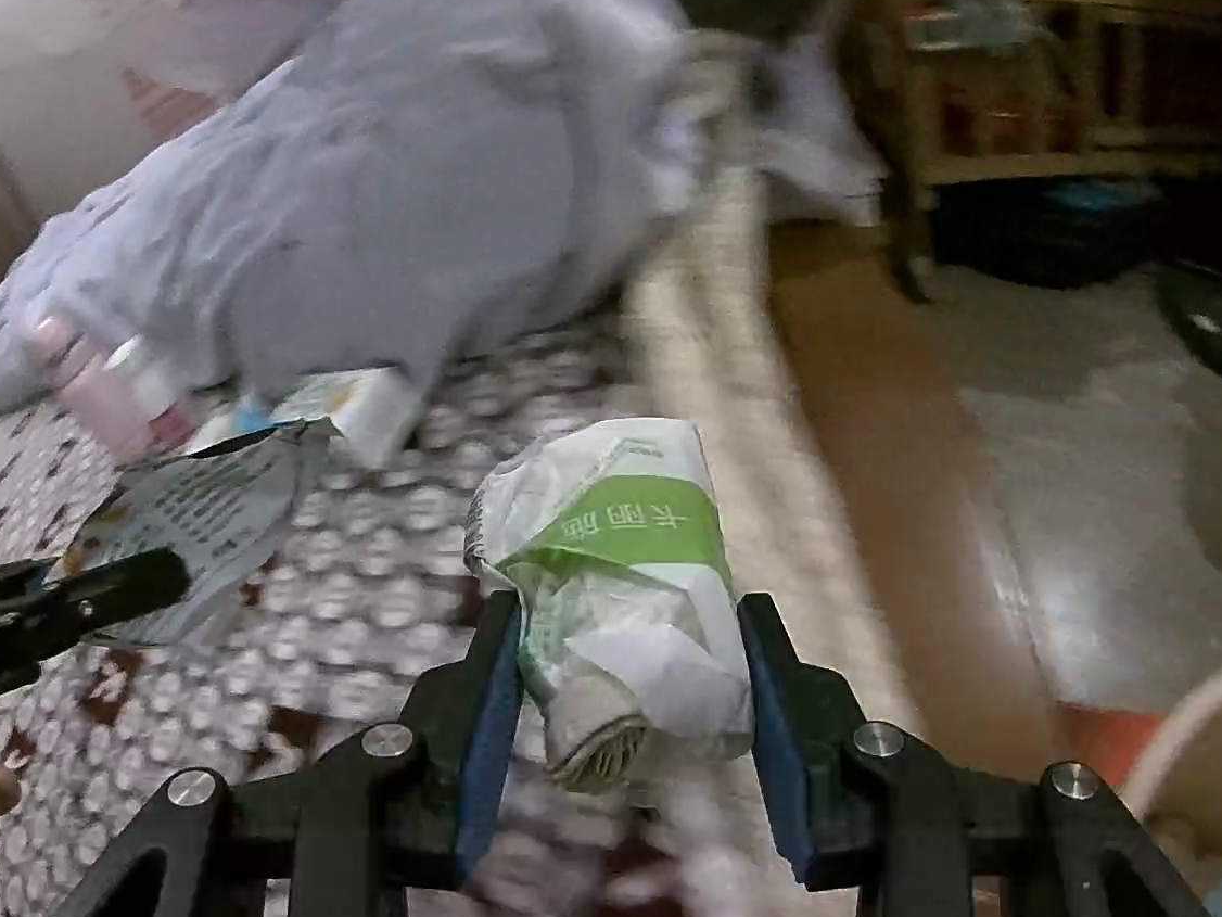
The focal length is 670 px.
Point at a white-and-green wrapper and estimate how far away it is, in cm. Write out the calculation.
Pixel: (602, 523)
Edge pixels: (523, 624), (729, 574)
Span in pixels = √((729 - 523)² + (624 - 574)²) = 212 px
Real span ≈ 3.5 cm
Depth = focal length × real span / span in pixels = 670 × 3.5 / 212 = 11.1 cm
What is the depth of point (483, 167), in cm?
30.2
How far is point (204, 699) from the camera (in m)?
0.300
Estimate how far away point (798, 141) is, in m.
0.360
